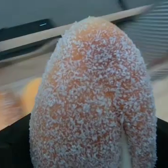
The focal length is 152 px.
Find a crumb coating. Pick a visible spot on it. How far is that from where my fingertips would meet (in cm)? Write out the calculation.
Where the fingertips would meet: pixel (86, 111), depth ≈ 11.0 cm
Crumb coating: pixel (93, 88), depth ≈ 6.4 cm
Forward = object depth − fingertip depth = 6.4 − 11.0 = -4.6 cm
Right of the fingertips ≈ -0.2 cm
Down from the fingertips ≈ -1.8 cm
Distance = √(forward² + right² + down²) = √((-4.6)² + (-0.2)² + (-1.8)²) = 4.9 cm
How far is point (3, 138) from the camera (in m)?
0.061
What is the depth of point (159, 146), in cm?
6.8
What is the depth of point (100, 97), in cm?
6.4
